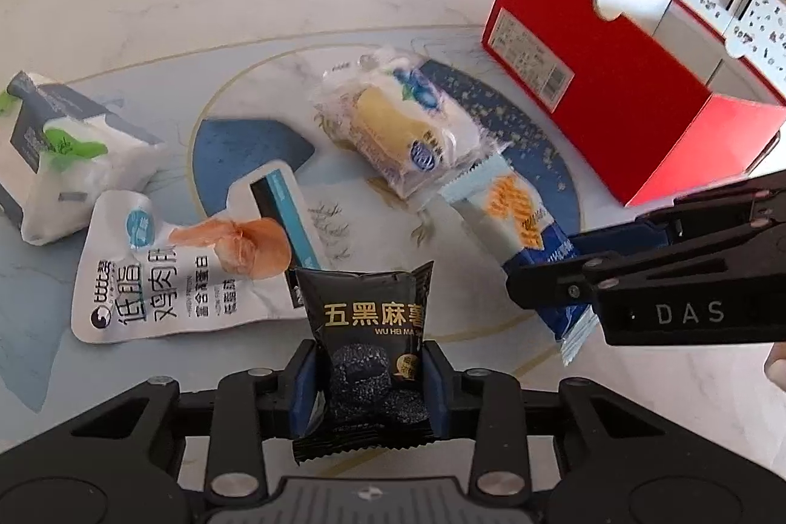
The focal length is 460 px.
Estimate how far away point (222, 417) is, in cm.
8.0
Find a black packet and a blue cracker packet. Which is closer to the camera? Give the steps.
Black packet: at (364, 318), depth ≈ 14.4 cm
Blue cracker packet: at (502, 209), depth ≈ 19.5 cm
Depths: 14.4 < 19.5
Answer: black packet
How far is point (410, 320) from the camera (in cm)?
14.7
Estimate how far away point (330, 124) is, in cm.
26.5
